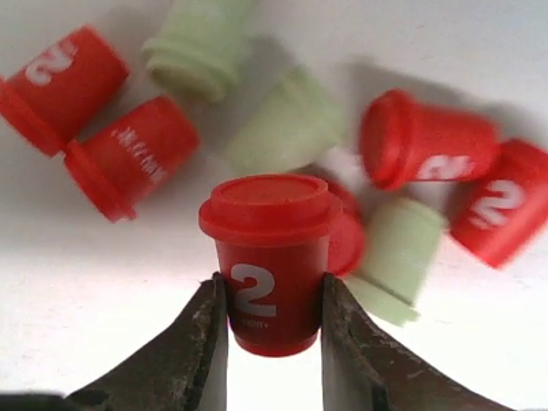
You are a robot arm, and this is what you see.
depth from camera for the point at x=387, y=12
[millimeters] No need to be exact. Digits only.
214

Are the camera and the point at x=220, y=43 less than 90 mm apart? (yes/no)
no

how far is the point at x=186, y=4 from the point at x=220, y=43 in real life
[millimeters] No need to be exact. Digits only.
18

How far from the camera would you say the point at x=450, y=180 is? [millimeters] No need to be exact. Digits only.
204

